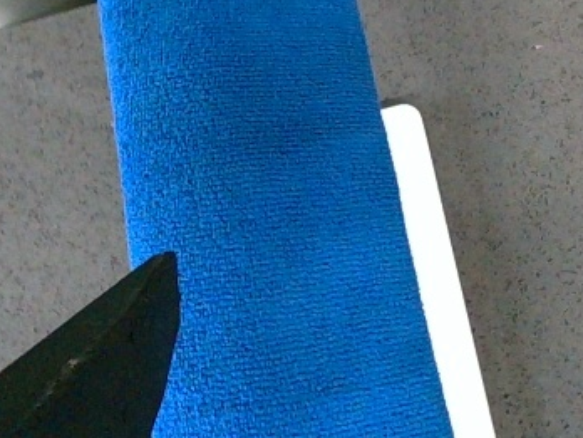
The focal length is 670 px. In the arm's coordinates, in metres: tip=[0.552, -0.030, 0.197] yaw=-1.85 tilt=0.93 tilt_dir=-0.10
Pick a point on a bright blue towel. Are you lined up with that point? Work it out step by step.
Bright blue towel: at (305, 420)
Going straight down, the gripper lands at: (509, 372)
Gap right in the image ≈ -0.062 m
Gap up in the image ≈ -0.022 m
Image right, in the arm's axes = (cos(yaw), sin(yaw)) = (cos(-1.85), sin(-1.85)) = (-0.276, -0.961)
Image up, in the arm's axes = (-sin(yaw), cos(yaw)) = (0.961, -0.276)
Move = gap right * image right + gap up * image up = -0.062 * (-0.276, -0.961) + (-0.022) * (0.961, -0.276) = (-0.004, 0.066) m
Target = tip + move = (0.552, -0.030) + (-0.004, 0.066) = (0.548, 0.036) m
Length of the move = sqrt((-0.004)^2 + 0.066^2) = 0.066 m
Lined up (within 0.02 m)? 0.066 >= 0.02, so no
